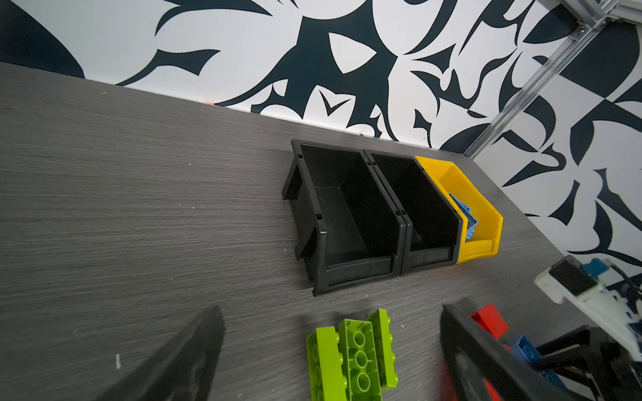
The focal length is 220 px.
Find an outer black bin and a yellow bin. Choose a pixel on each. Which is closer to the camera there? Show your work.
Outer black bin: at (351, 226), depth ≈ 35.4 cm
Yellow bin: at (451, 181), depth ≈ 46.2 cm
Compare the depths: 35.4 < 46.2
Closer: outer black bin
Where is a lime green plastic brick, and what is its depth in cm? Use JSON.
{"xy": [328, 383], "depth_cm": 18.3}
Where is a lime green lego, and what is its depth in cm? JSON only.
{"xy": [380, 319], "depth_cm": 23.7}
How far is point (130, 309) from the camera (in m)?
0.191
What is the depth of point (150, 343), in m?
0.182
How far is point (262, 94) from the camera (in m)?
0.492
